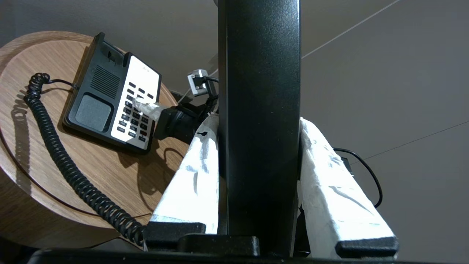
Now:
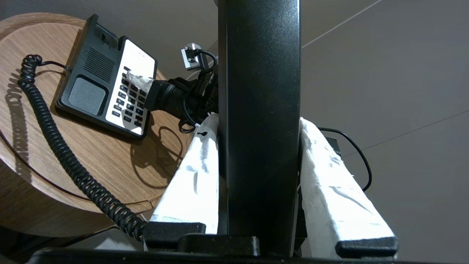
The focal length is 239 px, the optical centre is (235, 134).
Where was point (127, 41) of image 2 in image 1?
[132, 57]
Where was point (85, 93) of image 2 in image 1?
[91, 110]
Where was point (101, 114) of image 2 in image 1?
[106, 130]
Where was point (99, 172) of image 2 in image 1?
[103, 186]
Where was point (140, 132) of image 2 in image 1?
[144, 147]
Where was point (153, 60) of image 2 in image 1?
[157, 74]
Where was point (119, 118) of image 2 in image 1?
[124, 134]
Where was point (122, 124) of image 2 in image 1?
[126, 140]
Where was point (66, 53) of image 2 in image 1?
[72, 70]
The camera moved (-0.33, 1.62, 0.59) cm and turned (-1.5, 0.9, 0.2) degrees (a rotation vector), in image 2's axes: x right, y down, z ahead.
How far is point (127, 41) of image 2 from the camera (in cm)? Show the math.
Match in image 1: (132, 57)
Lens distortion: small
Without the rotation = (132, 57) rotated by (1.5, -0.9, -0.2) degrees = (126, 50)
Shift in y = 50 - 41 = 9 px, too small to triangulate
Estimated depth ≈ 50.0 cm
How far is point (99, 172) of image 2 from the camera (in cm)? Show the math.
Match in image 1: (103, 186)
Lens distortion: small
Without the rotation = (103, 186) rotated by (1.5, -0.9, -0.2) degrees = (99, 180)
Shift in y = 180 - 172 = 8 px, too small to triangulate
Estimated depth ≈ 39.1 cm
